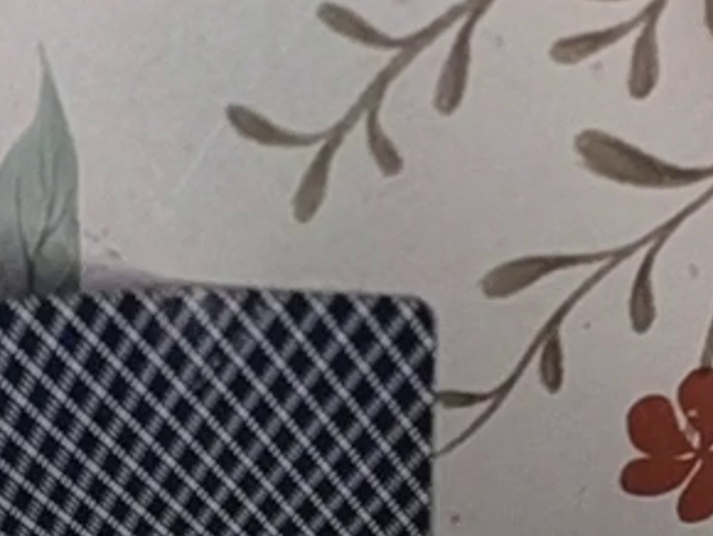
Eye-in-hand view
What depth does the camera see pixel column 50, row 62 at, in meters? Around 0.076 m
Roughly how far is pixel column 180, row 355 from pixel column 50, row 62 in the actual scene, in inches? Around 1.2 in
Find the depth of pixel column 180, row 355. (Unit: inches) Around 3.2 in
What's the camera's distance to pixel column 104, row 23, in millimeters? Around 74 mm
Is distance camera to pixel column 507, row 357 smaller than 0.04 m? No
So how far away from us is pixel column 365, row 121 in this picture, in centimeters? Around 7.5 cm
